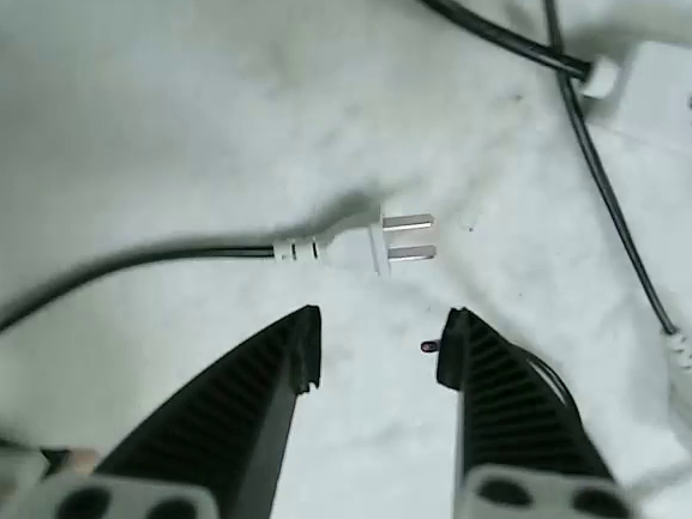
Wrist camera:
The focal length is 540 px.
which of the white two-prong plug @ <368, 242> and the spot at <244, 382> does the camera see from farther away The white two-prong plug @ <368, 242>
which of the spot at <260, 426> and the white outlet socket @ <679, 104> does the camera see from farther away The white outlet socket @ <679, 104>
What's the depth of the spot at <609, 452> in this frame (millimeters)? 230 millimeters
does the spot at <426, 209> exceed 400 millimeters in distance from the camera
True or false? False
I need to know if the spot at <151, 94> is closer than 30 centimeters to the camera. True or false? True
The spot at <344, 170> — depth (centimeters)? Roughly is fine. 17 centimeters
